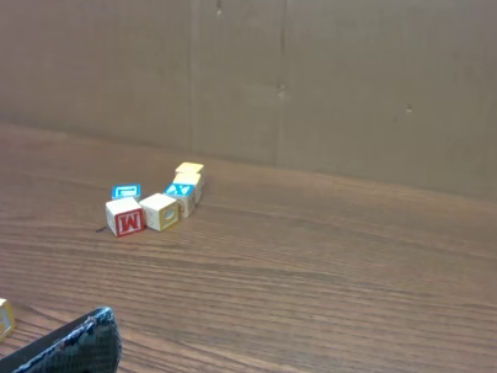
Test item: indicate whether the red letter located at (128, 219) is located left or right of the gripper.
Left

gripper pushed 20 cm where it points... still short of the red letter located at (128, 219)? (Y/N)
Y

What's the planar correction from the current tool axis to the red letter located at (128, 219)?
20.0 cm left, 14.6 cm down

